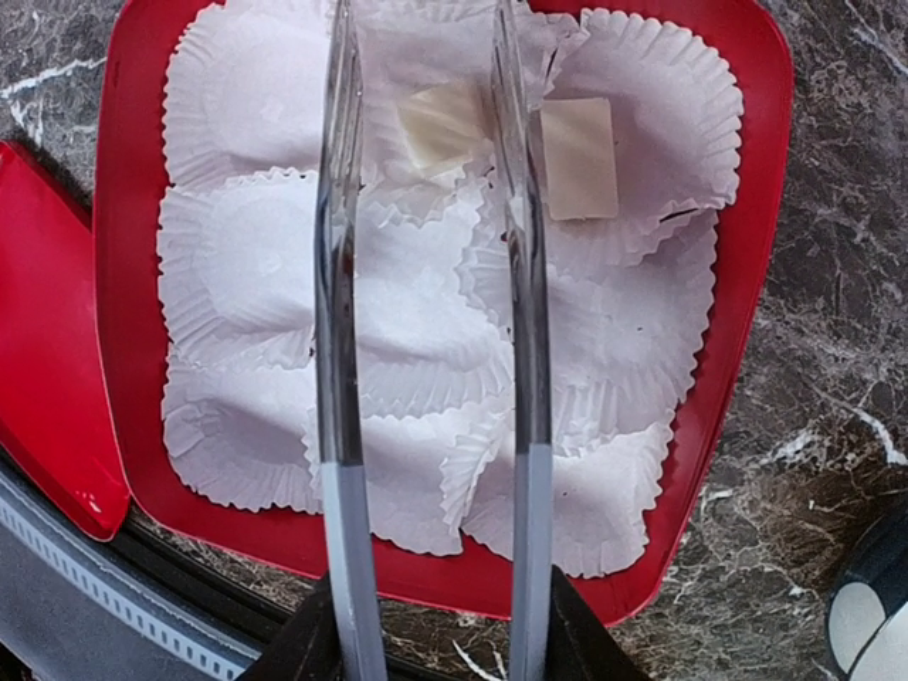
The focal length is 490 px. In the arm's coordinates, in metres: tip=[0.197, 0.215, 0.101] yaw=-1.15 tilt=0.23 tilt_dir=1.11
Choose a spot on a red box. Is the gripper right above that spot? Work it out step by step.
Red box: at (471, 582)
Spot straight below the gripper: (471, 450)
Error right in the picture ≈ 0.002 m
Error up in the picture ≈ -0.040 m
Picture right, in the arm's axes = (cos(yaw), sin(yaw)) = (cos(-1.15), sin(-1.15)) = (0.408, -0.913)
Picture up, in the arm's axes = (-sin(yaw), cos(yaw)) = (0.913, 0.408)
Move = error right × picture right + error up × picture up = 0.002 × (0.408, -0.913) + (-0.040) × (0.913, 0.408) = (-0.036, -0.018) m
Goal = tip + move = (0.197, 0.215) + (-0.036, -0.018) = (0.161, 0.197) m
Distance to move = √((-0.036)² + (-0.018)²) = 0.040 m
Lined up (within 0.02 m)? 0.040 ≥ 0.02, so no
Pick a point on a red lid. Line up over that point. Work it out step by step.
Red lid: at (54, 414)
Spot straight below the gripper: (471, 450)
Error right in the picture ≈ -0.244 m
Error up in the picture ≈ -0.023 m, ignoring height (the point only appears above the landing spot because of the viewpoint)
Picture right, in the arm's axes = (cos(yaw), sin(yaw)) = (cos(-1.15), sin(-1.15)) = (0.408, -0.913)
Picture up, in the arm's axes = (-sin(yaw), cos(yaw)) = (0.913, 0.408)
Move = error right × picture right + error up × picture up = -0.244 × (0.408, -0.913) + (-0.023) × (0.913, 0.408) = (-0.121, 0.213) m
Goal = tip + move = (0.197, 0.215) + (-0.121, 0.213) = (0.076, 0.428) m
Distance to move = √((-0.121)² + 0.213²) = 0.245 m
Lined up to begin with (within 0.02 m)? 0.245 ≥ 0.02, so no
